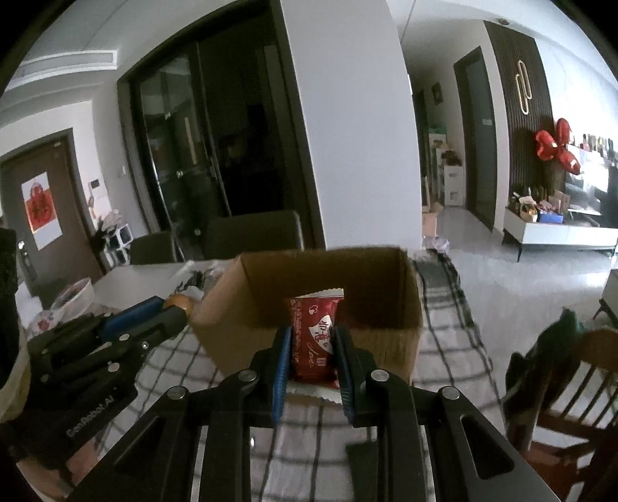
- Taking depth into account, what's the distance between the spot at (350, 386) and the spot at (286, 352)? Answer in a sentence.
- From the spot at (350, 386) to the spot at (286, 352) it is 31 millimetres.
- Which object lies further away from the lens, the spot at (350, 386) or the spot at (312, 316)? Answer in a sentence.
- Given the spot at (350, 386) and the spot at (312, 316), the farther one from the lens is the spot at (312, 316).
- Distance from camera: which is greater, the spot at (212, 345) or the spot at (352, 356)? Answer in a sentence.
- Checking the spot at (212, 345) against the spot at (352, 356), the farther from the camera turns out to be the spot at (212, 345).
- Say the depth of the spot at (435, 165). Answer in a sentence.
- In camera coordinates, the spot at (435, 165) has a depth of 2965 millimetres.
